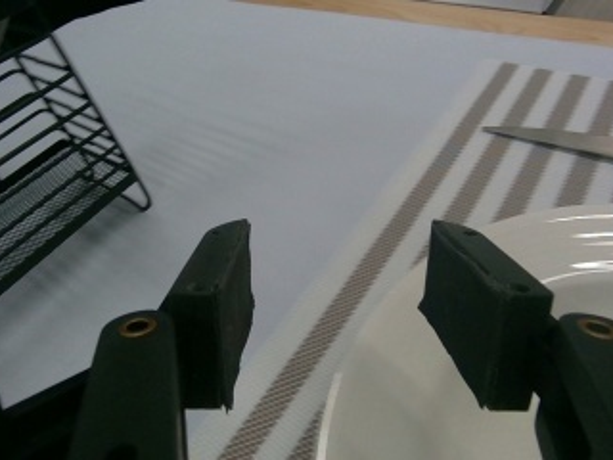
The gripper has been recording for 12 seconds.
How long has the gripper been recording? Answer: It has been recording for 12 seconds.
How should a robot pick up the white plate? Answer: Grip the rim gently, keeping it level
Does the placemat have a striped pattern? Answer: Yes, it does
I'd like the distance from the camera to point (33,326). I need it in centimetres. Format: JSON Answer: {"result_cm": 21.8}
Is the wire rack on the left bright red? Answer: No, it is black
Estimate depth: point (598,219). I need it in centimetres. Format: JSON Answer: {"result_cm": 17.6}
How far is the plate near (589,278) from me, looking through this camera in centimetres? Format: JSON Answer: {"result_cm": 17.0}
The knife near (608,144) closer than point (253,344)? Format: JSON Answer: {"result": false}
